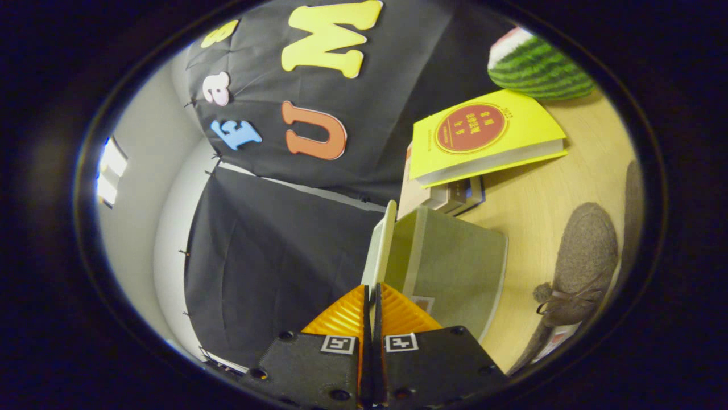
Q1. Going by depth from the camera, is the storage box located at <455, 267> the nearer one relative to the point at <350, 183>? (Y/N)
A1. Y.

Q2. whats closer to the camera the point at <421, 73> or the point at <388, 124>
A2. point at <421, 73>

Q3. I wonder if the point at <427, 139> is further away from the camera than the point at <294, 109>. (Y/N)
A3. N.

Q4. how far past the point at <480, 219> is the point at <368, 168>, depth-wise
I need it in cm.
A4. 49.6

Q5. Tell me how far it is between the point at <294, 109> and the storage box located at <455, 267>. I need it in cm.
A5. 75.2

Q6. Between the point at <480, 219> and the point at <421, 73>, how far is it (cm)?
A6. 45.9

